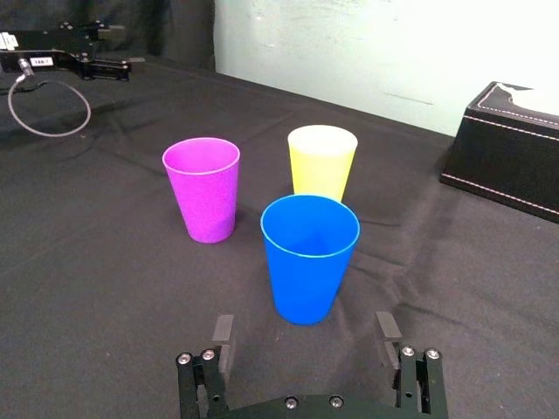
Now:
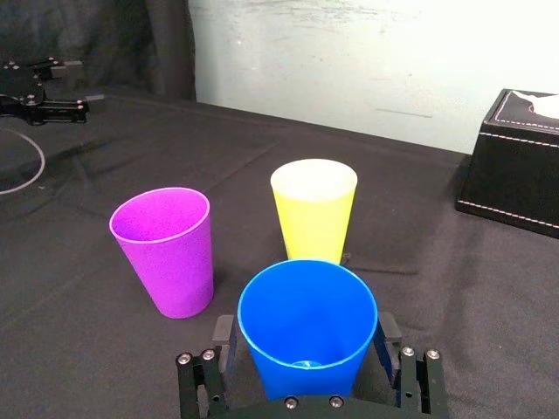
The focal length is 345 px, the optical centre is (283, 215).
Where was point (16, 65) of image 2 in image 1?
[69, 26]
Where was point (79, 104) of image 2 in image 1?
[124, 64]
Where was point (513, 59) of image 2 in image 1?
[512, 55]
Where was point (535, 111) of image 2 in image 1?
[513, 102]
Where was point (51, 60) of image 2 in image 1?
[98, 23]
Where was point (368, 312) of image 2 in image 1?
[355, 226]
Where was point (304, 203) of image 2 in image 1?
[314, 157]
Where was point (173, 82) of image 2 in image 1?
[193, 52]
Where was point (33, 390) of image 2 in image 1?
[98, 281]
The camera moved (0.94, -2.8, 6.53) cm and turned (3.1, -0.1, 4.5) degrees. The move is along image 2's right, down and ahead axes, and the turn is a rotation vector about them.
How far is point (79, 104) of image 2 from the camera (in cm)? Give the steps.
In image 1: (124, 64)
Lens distortion: small
With the camera's turn undone = (124, 64) rotated by (-3.1, 0.1, -4.5) degrees = (118, 98)
Shift in x = 118 − 79 = 39 px
Pixels from centre = 118 − 283 = -165 px
Depth = (focal length × move right − pixels from centre × move ahead) / shift = (345 × 0.94 − (-165) × 6.53) / 39 = (324.3 − (-1077.45)) / 39 = 1401.75 / 39 = 35.9 cm
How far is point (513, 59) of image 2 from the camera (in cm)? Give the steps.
In image 1: (512, 55)
Lens distortion: small
With the camera's turn undone = (512, 55) rotated by (-3.1, 0.1, -4.5) degrees = (495, 60)
Shift in x = 495 − 513 = -18 px
Pixels from centre = 495 − 283 = 212 px
Depth = (focal length × move right − pixels from centre × move ahead) / shift = (345 × 0.94 − 212 × 6.53) / (-18) = (324.3 − 1384.36) / (-18) = -1060.06 / (-18) = 58.9 cm
